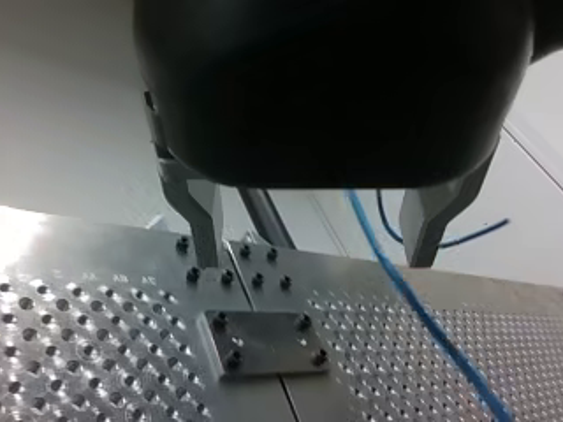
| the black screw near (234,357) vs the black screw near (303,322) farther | black screw near (303,322) |
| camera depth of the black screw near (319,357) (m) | 0.391 |
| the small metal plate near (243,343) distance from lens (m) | 0.360 |
